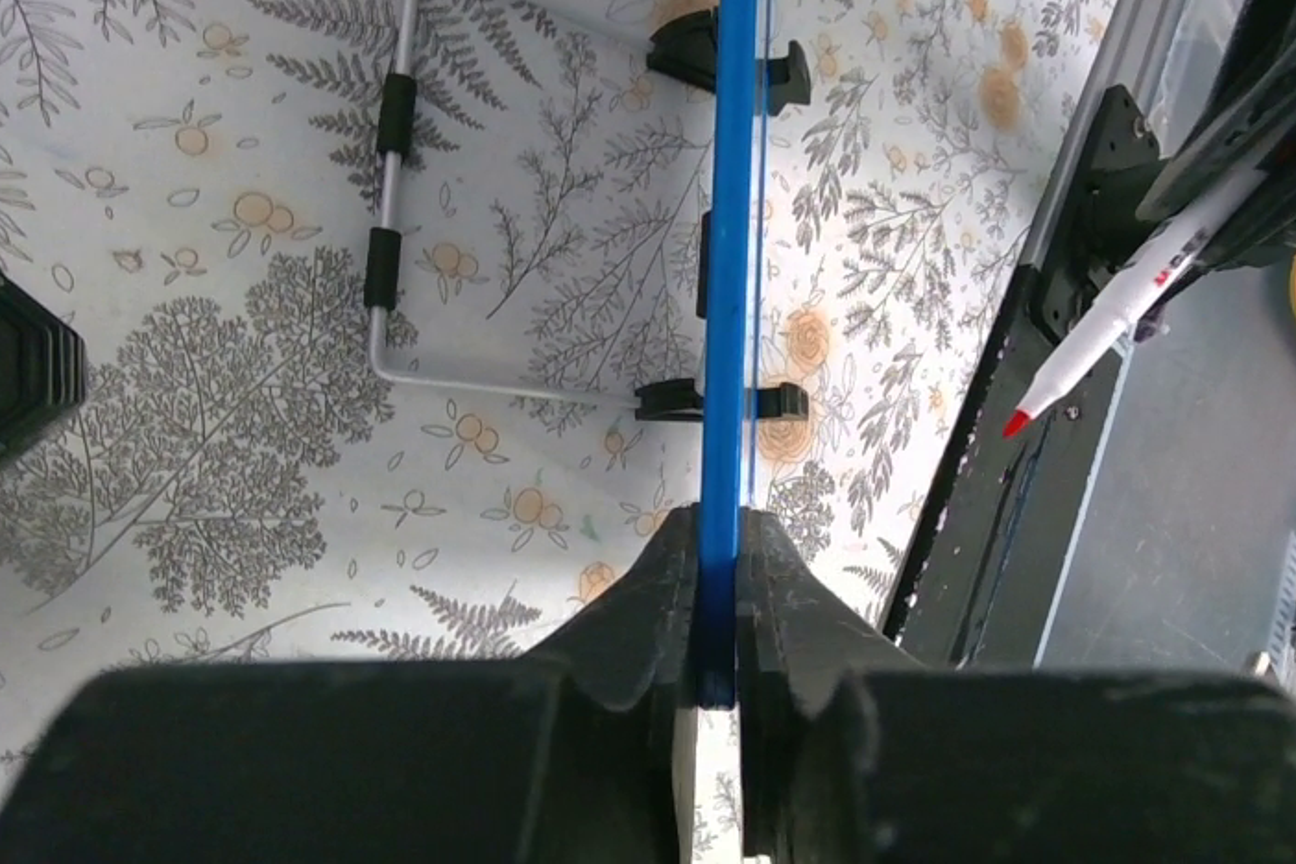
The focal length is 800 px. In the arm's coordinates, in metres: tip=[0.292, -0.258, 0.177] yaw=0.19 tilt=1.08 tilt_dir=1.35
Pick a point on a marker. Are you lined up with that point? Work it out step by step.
Marker: pixel (1164, 259)
Where the gripper would land, going straight down: (459, 507)
Error right in the image ≈ 0.086 m
Error up in the image ≈ 0.057 m
Image right, in the arm's axes = (cos(yaw), sin(yaw)) = (cos(0.19), sin(0.19)) = (0.982, 0.189)
Image up, in the arm's axes = (-sin(yaw), cos(yaw)) = (-0.189, 0.982)
Move = error right * image right + error up * image up = 0.086 * (0.982, 0.189) + 0.057 * (-0.189, 0.982) = (0.074, 0.072) m
Goal = tip + move = (0.292, -0.258) + (0.074, 0.072) = (0.366, -0.186) m
Length of the move = sqrt(0.074^2 + 0.072^2) = 0.103 m
Lined up (within 0.02 m)? 0.103 >= 0.02, so no
